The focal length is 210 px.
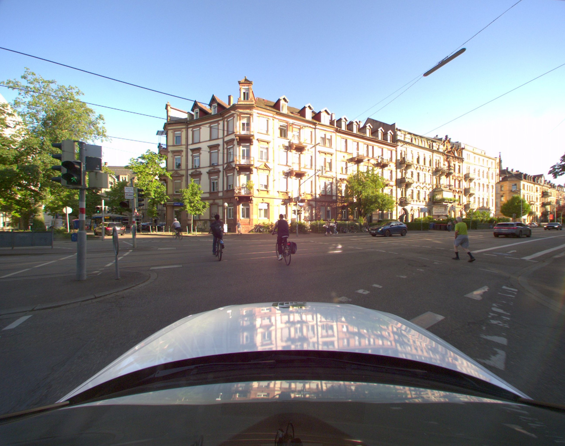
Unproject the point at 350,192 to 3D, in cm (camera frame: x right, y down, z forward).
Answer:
(917, -413, 3011)

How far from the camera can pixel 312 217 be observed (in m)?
30.9

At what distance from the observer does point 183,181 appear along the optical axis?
102ft

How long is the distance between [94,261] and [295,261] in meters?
7.41

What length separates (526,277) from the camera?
618 cm

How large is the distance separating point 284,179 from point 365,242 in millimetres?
16285

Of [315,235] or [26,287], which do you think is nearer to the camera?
[26,287]

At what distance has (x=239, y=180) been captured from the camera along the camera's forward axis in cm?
2648

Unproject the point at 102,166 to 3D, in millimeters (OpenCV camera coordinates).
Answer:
(-4712, -1397, 5429)

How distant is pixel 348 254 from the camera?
375 inches

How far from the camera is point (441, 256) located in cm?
931

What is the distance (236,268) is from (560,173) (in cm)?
4762

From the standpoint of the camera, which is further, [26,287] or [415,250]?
[415,250]

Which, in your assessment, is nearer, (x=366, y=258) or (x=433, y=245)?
(x=366, y=258)

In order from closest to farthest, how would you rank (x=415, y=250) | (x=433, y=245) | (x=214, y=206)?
1. (x=415, y=250)
2. (x=433, y=245)
3. (x=214, y=206)

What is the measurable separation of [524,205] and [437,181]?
35346mm

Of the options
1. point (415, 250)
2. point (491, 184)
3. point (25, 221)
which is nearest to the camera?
point (415, 250)

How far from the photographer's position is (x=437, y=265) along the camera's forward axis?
762 centimetres

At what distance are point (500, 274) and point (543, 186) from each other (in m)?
118

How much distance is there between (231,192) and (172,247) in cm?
1608

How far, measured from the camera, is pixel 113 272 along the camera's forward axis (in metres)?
5.86

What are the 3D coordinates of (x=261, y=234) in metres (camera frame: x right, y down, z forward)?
(-2.83, 1.43, 24.06)

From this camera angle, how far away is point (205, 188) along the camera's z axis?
97.3 ft
